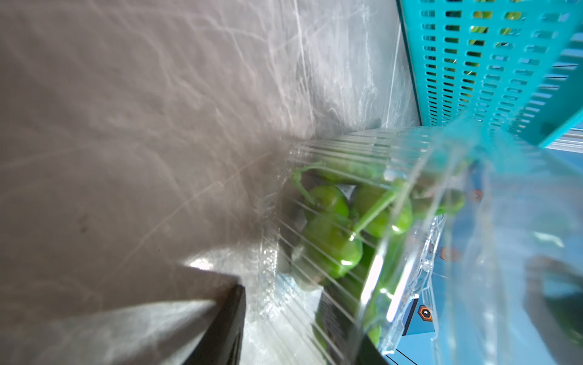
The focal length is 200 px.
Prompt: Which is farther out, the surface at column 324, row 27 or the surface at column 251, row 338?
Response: The surface at column 251, row 338.

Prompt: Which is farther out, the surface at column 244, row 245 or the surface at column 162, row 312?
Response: The surface at column 244, row 245.

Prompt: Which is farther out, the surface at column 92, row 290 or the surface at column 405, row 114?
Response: The surface at column 405, row 114.

